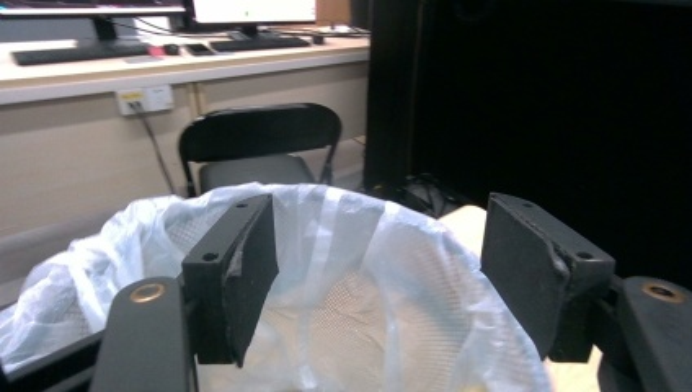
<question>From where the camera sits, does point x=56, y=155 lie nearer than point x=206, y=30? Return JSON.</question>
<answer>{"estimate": true}</answer>
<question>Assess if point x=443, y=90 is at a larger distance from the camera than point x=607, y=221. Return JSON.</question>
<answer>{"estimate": true}</answer>
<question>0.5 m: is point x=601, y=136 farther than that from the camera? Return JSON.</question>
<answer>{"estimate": true}</answer>
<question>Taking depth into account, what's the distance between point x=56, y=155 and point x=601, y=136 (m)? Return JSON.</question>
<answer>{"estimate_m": 1.78}</answer>
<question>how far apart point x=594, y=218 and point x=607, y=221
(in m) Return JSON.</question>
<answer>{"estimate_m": 0.04}</answer>
